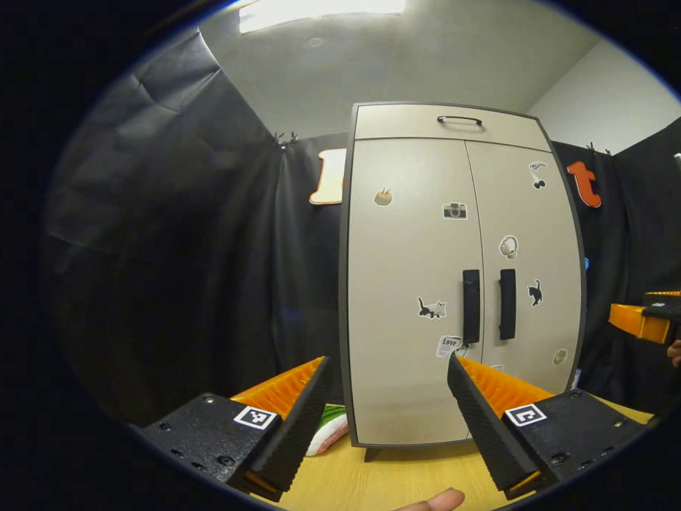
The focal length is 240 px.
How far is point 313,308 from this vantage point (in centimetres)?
88.4

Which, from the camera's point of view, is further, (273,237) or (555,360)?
(273,237)

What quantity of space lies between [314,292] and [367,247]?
52.6 centimetres

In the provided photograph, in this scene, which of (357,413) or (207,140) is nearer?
(357,413)

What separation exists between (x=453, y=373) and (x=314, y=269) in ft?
2.632

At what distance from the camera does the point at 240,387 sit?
2.022 ft

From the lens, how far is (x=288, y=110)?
166.6 centimetres

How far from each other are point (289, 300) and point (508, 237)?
0.793m

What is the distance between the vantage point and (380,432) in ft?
1.189

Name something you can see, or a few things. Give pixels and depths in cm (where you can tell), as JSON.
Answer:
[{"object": "pale wooden table", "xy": [396, 483]}, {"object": "shallow top drawer", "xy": [451, 124], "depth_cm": 43.1}, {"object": "black cloth wall", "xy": [199, 231], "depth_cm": 55.6}]

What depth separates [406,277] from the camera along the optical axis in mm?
396

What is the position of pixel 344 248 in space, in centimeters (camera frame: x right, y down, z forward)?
(0.7, -1.5, 42.7)

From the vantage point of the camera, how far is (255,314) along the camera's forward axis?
811 millimetres

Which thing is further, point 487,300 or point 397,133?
point 397,133

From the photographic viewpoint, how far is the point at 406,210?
41.6 cm

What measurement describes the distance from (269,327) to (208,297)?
371 millimetres

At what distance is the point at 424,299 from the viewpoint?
38.3cm

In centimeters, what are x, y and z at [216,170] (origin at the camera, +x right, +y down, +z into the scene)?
(-38.9, -28.2, 59.7)
